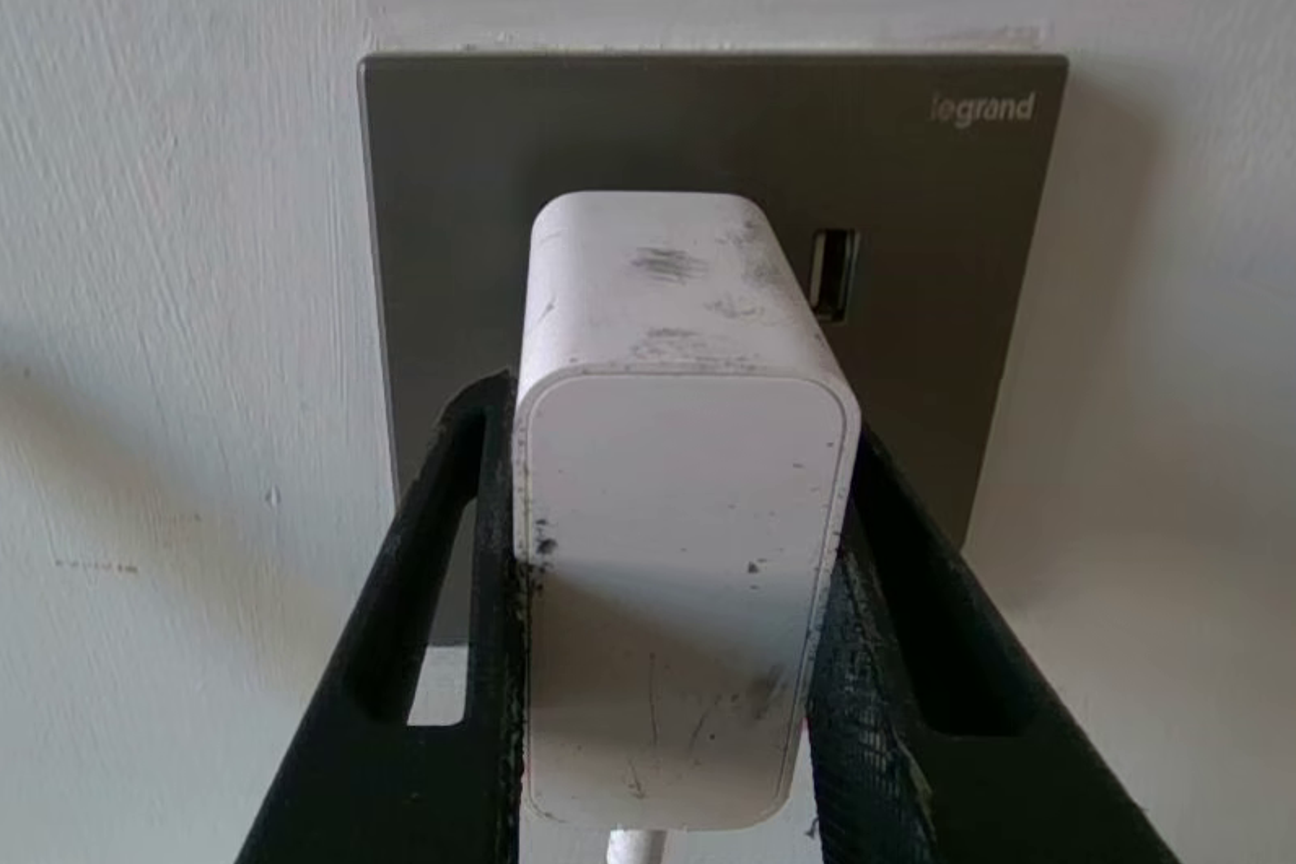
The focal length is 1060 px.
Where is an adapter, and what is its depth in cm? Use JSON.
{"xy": [679, 511], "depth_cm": 9.7}
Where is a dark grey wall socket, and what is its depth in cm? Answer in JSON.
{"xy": [933, 218], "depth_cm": 13.6}
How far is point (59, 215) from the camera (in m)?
0.146
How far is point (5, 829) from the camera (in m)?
0.197
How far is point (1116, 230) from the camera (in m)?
0.147
